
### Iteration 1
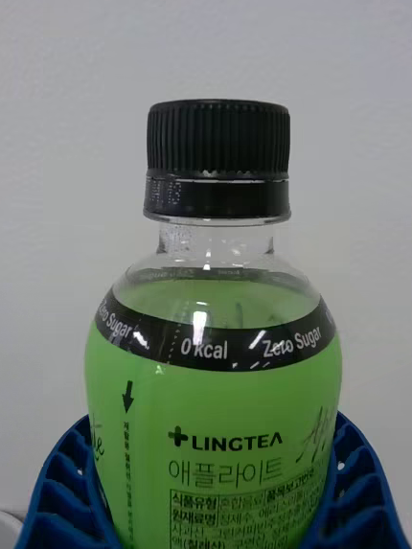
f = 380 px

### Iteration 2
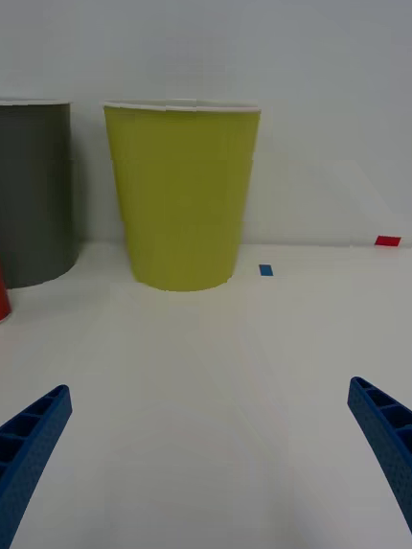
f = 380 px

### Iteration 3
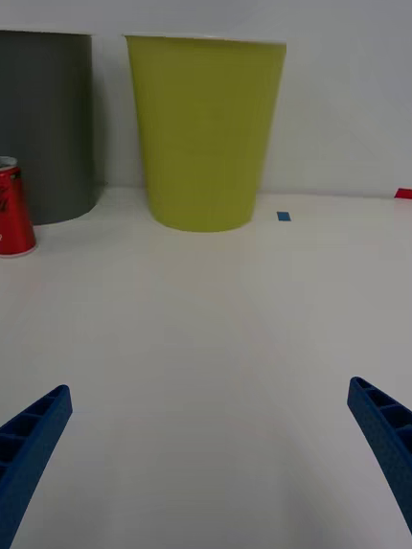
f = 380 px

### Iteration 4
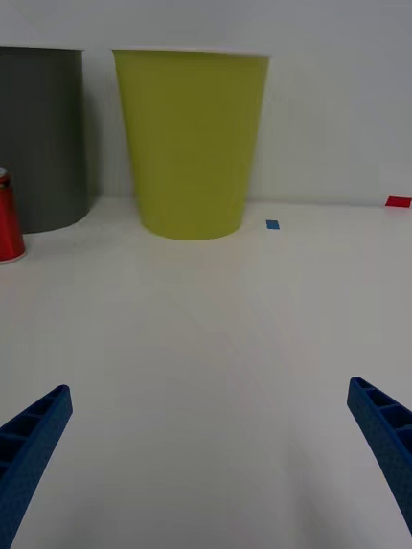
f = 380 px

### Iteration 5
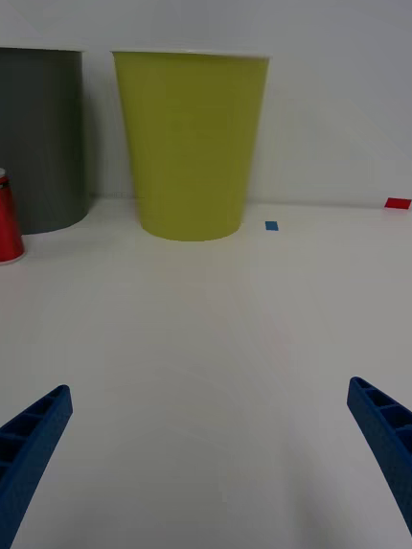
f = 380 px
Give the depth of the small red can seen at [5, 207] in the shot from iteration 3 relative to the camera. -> Approximately 41.6 cm
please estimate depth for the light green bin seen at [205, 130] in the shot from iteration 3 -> Approximately 45.0 cm
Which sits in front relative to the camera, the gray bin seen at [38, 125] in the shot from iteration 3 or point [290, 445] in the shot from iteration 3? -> Point [290, 445] in the shot from iteration 3
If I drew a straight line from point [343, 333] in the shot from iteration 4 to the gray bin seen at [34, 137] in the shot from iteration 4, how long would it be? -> Approximately 43.4 cm
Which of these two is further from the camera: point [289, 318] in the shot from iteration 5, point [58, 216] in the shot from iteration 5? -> Point [58, 216] in the shot from iteration 5
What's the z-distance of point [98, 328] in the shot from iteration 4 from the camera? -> Approximately 35.6 cm
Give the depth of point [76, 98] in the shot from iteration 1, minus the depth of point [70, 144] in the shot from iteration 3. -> -30.8 cm
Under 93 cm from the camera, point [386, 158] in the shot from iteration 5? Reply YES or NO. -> YES
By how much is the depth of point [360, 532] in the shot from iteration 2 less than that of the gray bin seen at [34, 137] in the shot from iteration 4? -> 23.9 cm
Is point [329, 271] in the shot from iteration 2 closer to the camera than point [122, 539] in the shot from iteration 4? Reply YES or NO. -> NO
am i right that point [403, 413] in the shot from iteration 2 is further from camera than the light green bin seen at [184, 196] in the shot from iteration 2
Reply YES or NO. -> NO
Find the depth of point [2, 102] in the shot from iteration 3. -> Approximately 42.8 cm
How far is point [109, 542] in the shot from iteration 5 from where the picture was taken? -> Approximately 19.8 cm
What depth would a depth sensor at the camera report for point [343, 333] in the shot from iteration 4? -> Approximately 35.9 cm
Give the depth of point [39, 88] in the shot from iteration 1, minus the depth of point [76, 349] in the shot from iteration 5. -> -14.1 cm
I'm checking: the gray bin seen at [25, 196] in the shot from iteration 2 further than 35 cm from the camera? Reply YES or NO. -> YES
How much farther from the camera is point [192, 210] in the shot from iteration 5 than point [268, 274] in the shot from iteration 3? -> 7.3 cm
